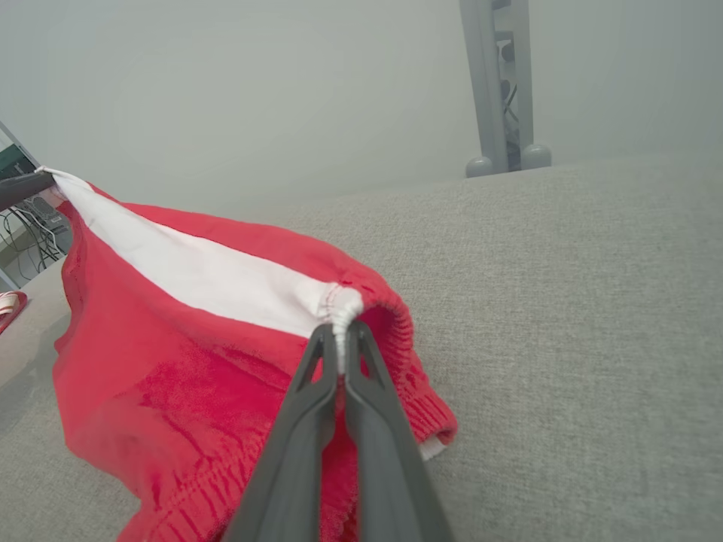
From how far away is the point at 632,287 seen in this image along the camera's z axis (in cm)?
17.3

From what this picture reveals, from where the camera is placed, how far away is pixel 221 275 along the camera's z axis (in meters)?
0.171

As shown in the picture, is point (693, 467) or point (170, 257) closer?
point (693, 467)

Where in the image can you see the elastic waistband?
(407, 339)

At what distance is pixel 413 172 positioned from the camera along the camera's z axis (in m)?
0.629

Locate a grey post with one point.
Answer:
(492,83)

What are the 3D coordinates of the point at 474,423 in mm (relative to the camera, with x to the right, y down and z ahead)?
(44, 60, 144)

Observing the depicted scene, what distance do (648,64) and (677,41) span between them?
32mm

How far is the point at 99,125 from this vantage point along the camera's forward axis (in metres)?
0.737

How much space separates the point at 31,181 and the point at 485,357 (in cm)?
30.7

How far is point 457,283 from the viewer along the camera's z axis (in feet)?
0.683

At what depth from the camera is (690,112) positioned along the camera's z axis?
0.470 metres

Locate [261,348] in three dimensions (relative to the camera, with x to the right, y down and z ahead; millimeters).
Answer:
(-38, 30, 138)

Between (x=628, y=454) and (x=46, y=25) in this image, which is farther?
(x=46, y=25)

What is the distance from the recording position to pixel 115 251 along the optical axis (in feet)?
0.701

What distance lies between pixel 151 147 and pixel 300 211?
22.06 inches

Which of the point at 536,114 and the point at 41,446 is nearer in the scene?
the point at 41,446

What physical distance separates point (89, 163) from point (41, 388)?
0.744m

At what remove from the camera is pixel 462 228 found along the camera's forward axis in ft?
0.823
